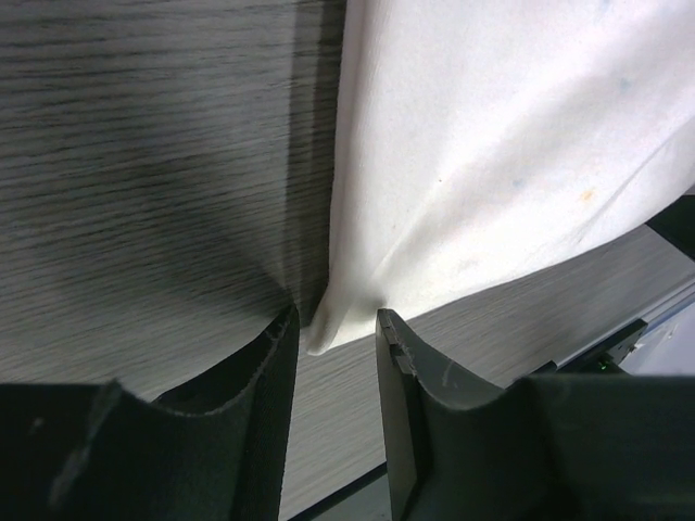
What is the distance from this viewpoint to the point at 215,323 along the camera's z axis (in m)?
0.135

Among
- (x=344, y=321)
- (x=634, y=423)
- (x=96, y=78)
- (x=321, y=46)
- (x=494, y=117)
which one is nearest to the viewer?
(x=634, y=423)

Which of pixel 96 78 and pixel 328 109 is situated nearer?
pixel 96 78

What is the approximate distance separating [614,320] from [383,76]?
16.00 inches

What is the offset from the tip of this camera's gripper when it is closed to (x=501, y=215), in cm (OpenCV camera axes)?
(6.0, -3.6, 0.8)

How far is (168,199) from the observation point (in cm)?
10.4

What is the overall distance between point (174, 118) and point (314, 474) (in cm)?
20.9

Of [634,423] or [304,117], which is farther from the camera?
[304,117]

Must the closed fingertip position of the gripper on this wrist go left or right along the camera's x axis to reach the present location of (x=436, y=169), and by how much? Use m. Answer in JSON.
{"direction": "right", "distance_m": 0.030}

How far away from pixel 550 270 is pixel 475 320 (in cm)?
5.9

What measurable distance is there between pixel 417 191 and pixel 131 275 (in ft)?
0.279

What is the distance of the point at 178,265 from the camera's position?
0.116m

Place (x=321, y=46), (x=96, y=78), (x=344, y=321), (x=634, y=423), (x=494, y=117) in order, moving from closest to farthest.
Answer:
1. (x=634, y=423)
2. (x=96, y=78)
3. (x=321, y=46)
4. (x=494, y=117)
5. (x=344, y=321)

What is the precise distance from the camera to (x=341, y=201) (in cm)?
12.6

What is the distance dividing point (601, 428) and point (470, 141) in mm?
115

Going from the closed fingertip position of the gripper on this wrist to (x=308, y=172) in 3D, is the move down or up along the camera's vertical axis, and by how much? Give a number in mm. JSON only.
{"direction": "up", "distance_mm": 44}

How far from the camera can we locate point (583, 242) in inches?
8.24

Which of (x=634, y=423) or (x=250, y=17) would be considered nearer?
(x=634, y=423)

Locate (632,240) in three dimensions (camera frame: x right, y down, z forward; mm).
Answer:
(206, -16, 306)

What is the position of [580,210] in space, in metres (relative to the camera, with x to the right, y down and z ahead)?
(0.095, -0.022, 0.174)

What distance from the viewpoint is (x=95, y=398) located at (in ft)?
0.107

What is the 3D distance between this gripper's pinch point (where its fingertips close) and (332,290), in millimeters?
11

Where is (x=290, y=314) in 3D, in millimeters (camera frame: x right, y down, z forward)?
(-18, 16, 135)

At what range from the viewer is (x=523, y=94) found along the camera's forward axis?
13.3 centimetres

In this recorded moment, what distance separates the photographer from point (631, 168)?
0.172 meters

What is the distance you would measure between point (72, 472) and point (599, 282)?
35.7cm

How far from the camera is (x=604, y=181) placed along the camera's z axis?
0.553 feet
